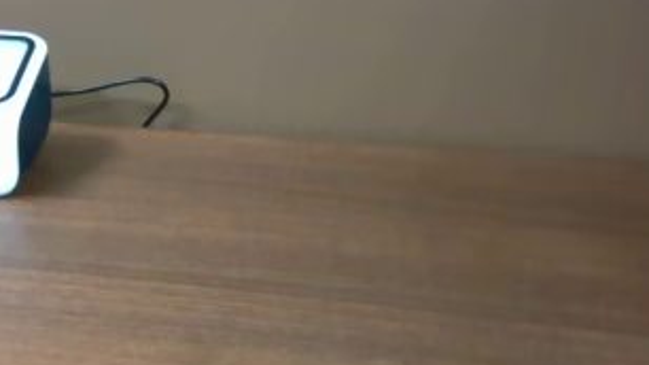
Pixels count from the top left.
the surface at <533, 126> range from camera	631 mm
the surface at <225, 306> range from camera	387 mm
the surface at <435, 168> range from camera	582 mm
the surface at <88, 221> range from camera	451 mm
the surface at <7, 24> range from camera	575 mm
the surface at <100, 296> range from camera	381 mm
